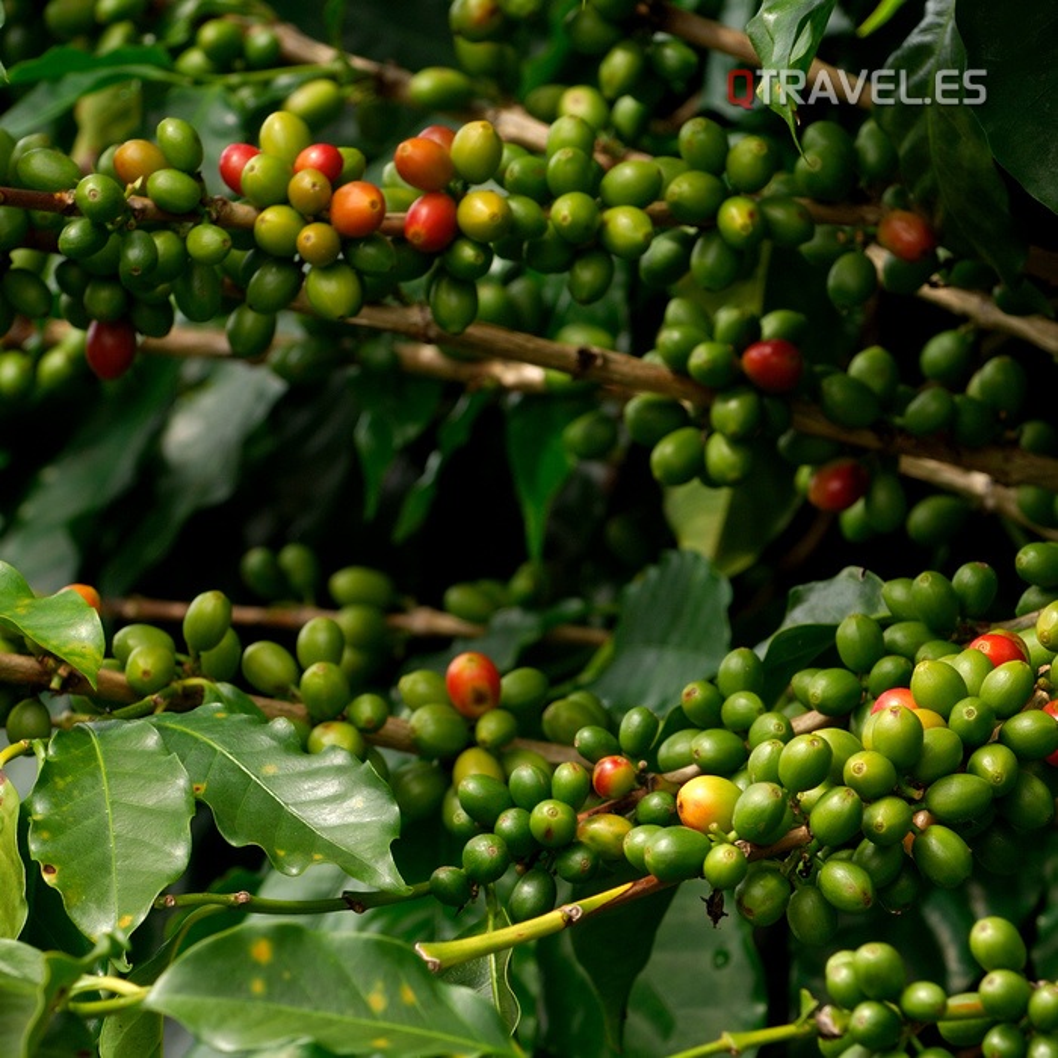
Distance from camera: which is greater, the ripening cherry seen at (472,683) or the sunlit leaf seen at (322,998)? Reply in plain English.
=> Of the ripening cherry seen at (472,683) and the sunlit leaf seen at (322,998), the one sitting further away is the ripening cherry.
